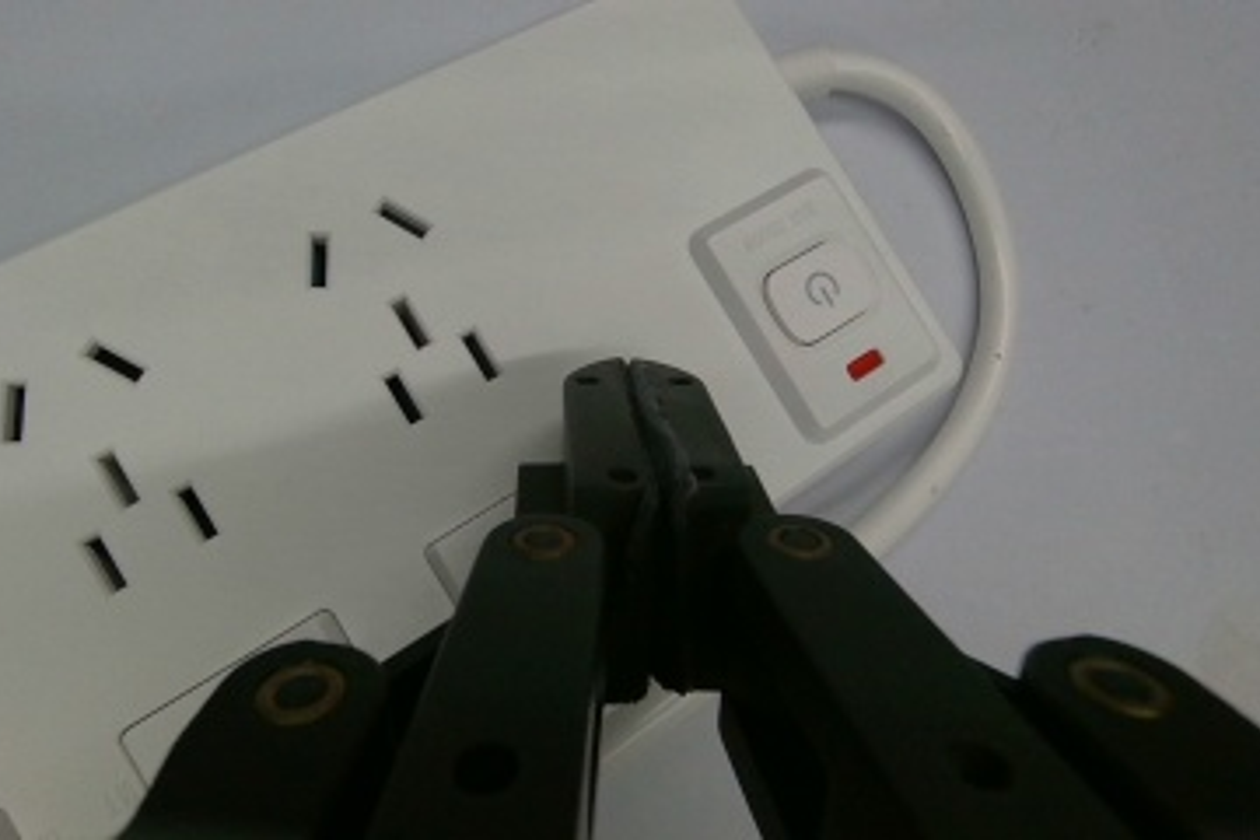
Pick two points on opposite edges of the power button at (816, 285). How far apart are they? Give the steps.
Actual size ≈ 1.3 cm
Edge pixels: (800, 258), (841, 327)
Size in the image = sqrt((841 - 800)^2 + (327 - 258)^2) = 80 px
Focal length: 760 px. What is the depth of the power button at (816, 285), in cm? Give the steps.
Distance from the camera = focal length * actual size / size in the image = 760 * 1.3 / 80 = 12.3 cm
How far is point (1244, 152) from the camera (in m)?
0.176
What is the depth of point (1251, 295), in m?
0.170
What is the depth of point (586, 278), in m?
0.116
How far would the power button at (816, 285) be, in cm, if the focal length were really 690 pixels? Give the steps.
Distance from the camera = focal length * actual size / size in the image = 690 * 1.3 / 80 = 11.2 cm
